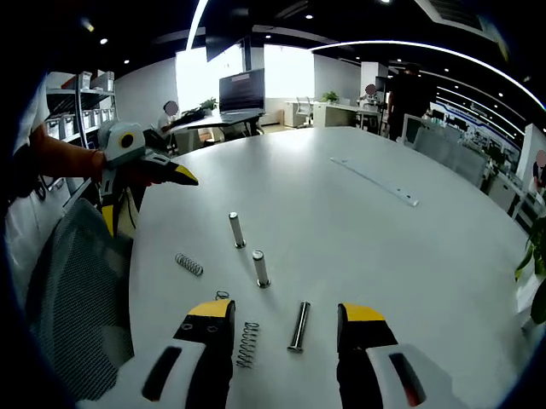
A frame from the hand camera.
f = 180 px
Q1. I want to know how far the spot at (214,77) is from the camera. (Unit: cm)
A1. Looks like 293.9cm.

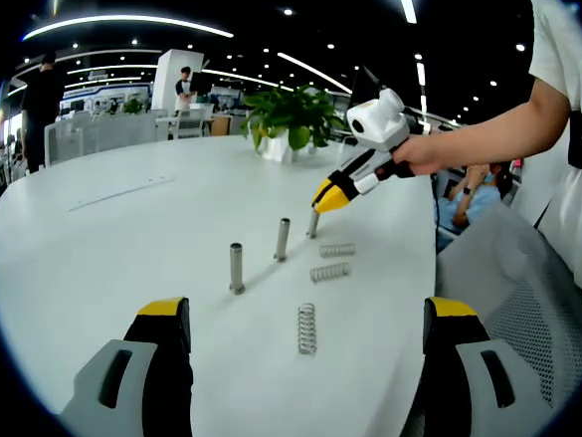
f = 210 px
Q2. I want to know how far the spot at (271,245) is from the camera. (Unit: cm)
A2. Looks like 29.5cm.

